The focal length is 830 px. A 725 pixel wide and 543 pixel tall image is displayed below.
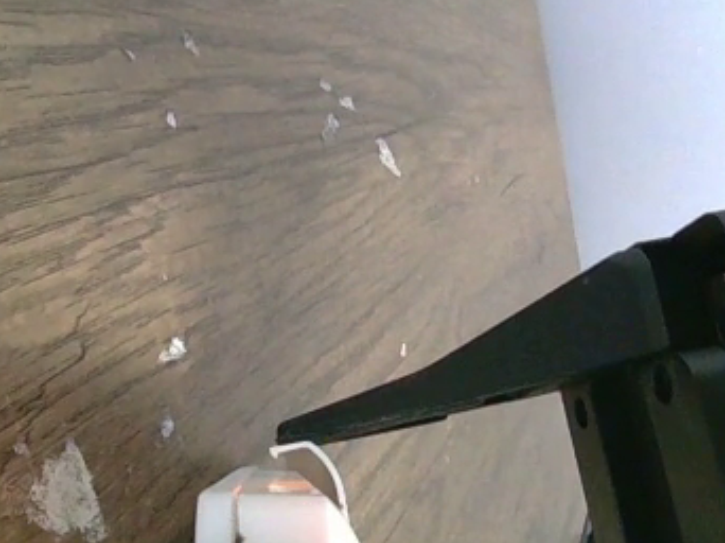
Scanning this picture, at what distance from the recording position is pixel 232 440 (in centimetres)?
19.1

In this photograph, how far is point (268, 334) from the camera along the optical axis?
0.701 ft

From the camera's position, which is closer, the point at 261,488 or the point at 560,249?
the point at 261,488

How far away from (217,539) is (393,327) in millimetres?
222

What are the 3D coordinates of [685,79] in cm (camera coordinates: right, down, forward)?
(25.6, -15.2, 69.6)

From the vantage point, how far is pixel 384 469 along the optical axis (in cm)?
27.2

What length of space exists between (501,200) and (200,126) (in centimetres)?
30.4

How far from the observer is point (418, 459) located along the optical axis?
0.995 ft

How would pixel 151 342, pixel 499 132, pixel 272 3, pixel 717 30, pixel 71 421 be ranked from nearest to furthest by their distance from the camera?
1. pixel 71 421
2. pixel 151 342
3. pixel 272 3
4. pixel 499 132
5. pixel 717 30

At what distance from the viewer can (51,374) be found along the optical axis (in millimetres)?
141

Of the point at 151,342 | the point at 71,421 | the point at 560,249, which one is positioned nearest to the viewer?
the point at 71,421

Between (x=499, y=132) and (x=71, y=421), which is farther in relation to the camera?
(x=499, y=132)

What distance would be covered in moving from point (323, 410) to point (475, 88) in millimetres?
325

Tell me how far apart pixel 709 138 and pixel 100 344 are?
0.65 m

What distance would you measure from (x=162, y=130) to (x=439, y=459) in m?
0.19

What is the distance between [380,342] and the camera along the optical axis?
0.932 ft

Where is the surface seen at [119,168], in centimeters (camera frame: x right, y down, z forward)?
(-5.0, -2.1, 16.7)

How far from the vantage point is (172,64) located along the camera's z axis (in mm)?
191

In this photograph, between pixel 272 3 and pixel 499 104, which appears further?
pixel 499 104

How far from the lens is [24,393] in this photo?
134mm

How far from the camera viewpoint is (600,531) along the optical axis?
0.20 m

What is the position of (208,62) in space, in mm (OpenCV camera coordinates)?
(-38, -51, 206)

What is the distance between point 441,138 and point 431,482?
6.22 inches
